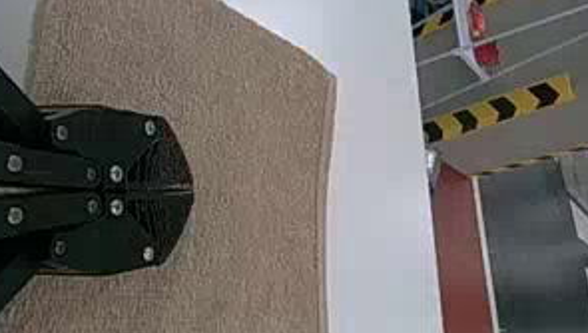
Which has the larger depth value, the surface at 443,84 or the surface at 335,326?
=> surface at 443,84
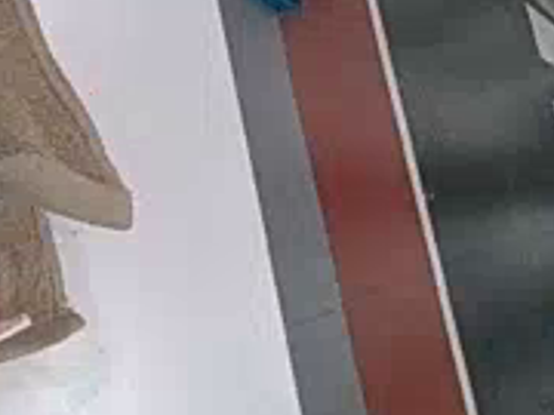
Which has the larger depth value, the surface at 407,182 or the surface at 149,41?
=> surface at 407,182
